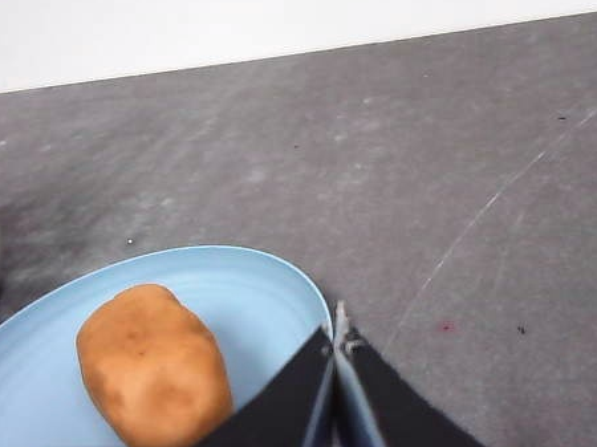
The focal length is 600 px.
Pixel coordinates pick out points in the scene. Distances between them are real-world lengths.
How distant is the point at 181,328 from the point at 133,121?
0.467 meters

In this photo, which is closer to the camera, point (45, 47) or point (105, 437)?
point (105, 437)

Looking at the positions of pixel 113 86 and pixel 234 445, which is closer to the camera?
pixel 234 445

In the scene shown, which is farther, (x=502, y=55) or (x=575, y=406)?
(x=502, y=55)

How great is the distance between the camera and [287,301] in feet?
1.105

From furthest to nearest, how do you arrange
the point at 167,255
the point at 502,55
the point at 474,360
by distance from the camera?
the point at 502,55 > the point at 167,255 > the point at 474,360

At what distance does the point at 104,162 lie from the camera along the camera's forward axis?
0.596 metres

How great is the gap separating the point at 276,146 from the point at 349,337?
435 millimetres

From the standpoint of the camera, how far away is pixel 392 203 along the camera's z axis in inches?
16.54

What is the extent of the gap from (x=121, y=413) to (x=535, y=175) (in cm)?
30.8

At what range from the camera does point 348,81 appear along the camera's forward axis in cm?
65.6

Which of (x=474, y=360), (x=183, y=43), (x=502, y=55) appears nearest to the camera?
(x=474, y=360)

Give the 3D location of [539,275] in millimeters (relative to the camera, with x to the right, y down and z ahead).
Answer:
(133, 29, 324)

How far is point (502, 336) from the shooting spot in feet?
0.963

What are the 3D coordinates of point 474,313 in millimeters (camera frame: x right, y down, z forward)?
(93, 48, 311)

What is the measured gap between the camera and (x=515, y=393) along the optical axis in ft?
0.864

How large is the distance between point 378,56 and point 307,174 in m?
0.288

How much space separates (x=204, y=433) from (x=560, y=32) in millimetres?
598

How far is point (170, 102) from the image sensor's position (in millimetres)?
714

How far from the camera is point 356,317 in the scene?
1.079 ft

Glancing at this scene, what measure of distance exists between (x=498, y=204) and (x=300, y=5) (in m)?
0.468

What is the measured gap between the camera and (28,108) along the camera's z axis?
809 millimetres

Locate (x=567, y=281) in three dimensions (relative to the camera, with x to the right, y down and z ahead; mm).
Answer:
(145, 32, 315)
